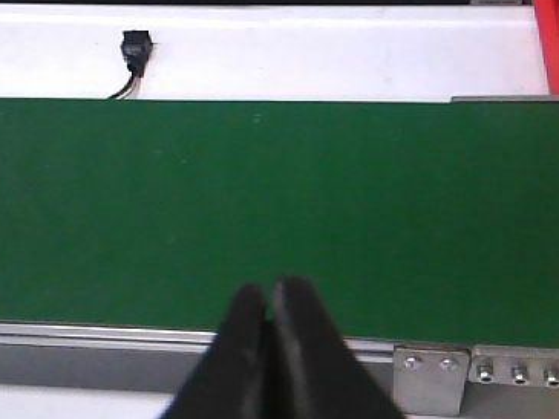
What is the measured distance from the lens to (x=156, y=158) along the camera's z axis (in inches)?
16.48

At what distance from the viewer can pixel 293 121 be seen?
0.426m

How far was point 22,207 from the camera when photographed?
407 mm

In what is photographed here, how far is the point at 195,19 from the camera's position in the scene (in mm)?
595

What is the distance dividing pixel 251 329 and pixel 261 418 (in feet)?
0.049

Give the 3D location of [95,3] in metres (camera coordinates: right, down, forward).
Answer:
(-0.154, -0.172, 0.617)

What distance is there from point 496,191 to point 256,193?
123 mm

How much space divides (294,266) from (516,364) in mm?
108

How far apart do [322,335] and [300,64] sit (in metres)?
0.476

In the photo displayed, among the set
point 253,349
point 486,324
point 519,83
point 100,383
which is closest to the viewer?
point 253,349

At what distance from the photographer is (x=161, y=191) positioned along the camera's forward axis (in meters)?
0.405

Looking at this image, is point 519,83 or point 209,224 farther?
point 519,83

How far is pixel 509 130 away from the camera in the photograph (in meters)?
0.409

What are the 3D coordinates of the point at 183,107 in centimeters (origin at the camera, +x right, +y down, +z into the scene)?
(-5.7, -6.0, 43.9)

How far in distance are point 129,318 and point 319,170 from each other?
124 millimetres

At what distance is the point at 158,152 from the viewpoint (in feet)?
1.383

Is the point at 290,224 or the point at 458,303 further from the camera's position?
the point at 290,224

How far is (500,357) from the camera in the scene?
0.337 m

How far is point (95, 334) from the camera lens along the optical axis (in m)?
0.364

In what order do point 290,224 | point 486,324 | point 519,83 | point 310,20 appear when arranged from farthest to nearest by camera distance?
point 310,20
point 519,83
point 290,224
point 486,324

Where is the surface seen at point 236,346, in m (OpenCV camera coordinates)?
(-0.005, 0.016, 0.093)

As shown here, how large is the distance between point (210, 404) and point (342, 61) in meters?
0.492

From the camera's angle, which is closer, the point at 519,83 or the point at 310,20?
the point at 519,83
